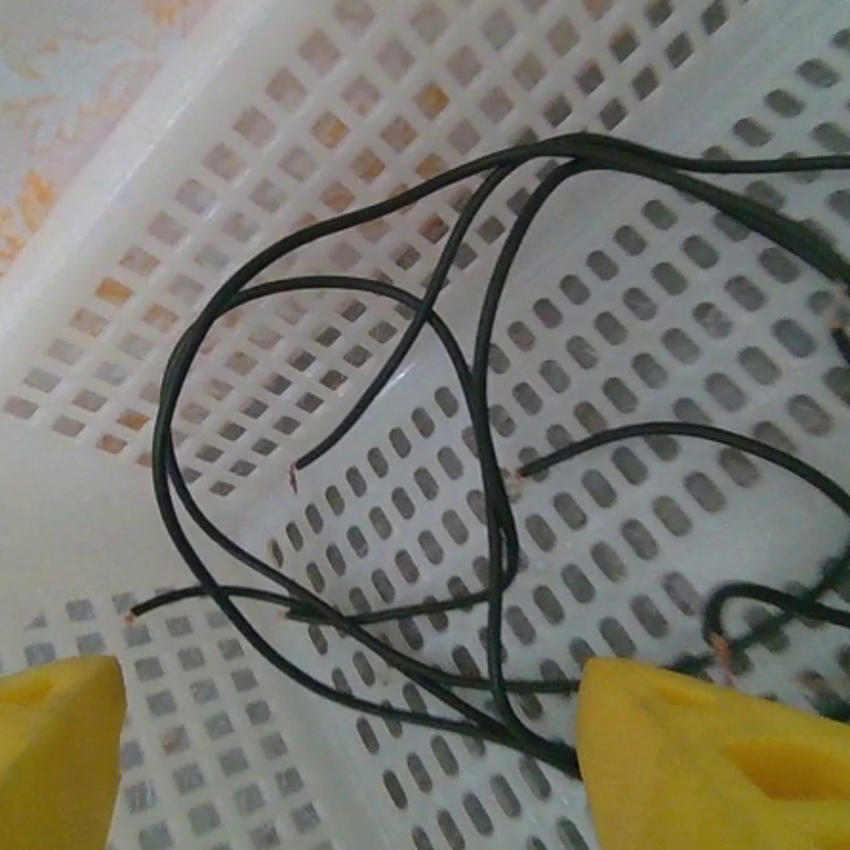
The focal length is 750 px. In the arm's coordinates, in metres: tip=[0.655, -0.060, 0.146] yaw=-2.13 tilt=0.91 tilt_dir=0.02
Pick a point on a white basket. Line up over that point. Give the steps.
White basket: pixel (345, 80)
Where the gripper would land: (609, 655)
Offset right in the picture ≈ -0.025 m
Offset up in the picture ≈ 0.125 m
Picture right, in the arm's axes = (cos(yaw), sin(yaw)) = (cos(-2.13), sin(-2.13)) = (-0.531, -0.848)
Picture up, in the arm's axes = (-sin(yaw), cos(yaw)) = (0.848, -0.531)
Move = offset right × picture right + offset up × picture up = -0.025 × (-0.531, -0.848) + 0.125 × (0.848, -0.531) = (0.119, -0.045) m
Goal = tip + move = (0.655, -0.060) + (0.119, -0.045) = (0.774, -0.105) m
Length of the move = √(0.119² + (-0.045)²) = 0.127 m
Lined up before moving (within 0.02 m)? 0.127 ≥ 0.02, so no
